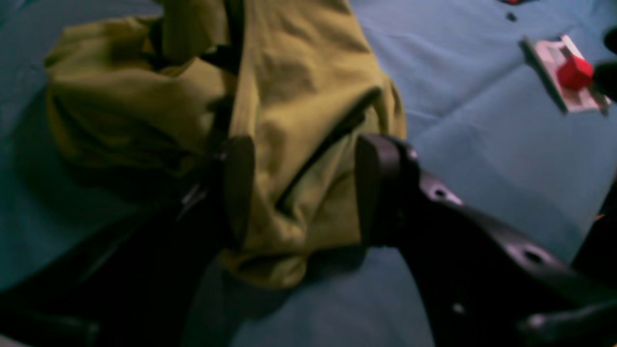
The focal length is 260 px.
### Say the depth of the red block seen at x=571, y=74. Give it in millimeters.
306

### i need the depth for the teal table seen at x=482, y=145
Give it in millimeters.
245

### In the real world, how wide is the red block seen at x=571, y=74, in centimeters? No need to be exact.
4

